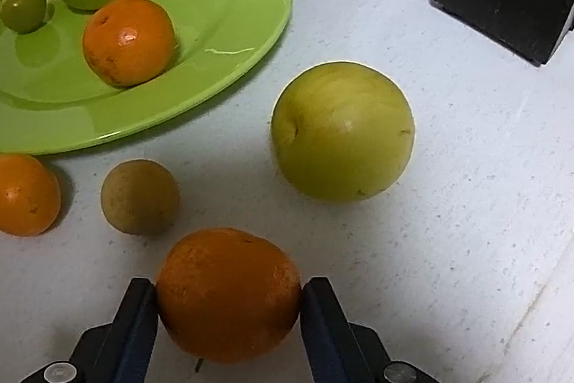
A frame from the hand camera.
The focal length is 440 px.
Question: To touch the yellow-green apple and then the small brown fruit at 140,197, should the gripper travel to the right or left?
Answer: left

Question: To list the small brown fruit at 140,197 ahead of the orange at 228,294 when naming things across the image from one edge to the other, which edge, right or left, do you begin at?
Answer: left

Question: Claim one: the yellow-green apple sits left of the orange at 228,294. Claim two: the yellow-green apple sits right of the orange at 228,294. Which claim is false, the first claim or the second claim?
Answer: the first claim

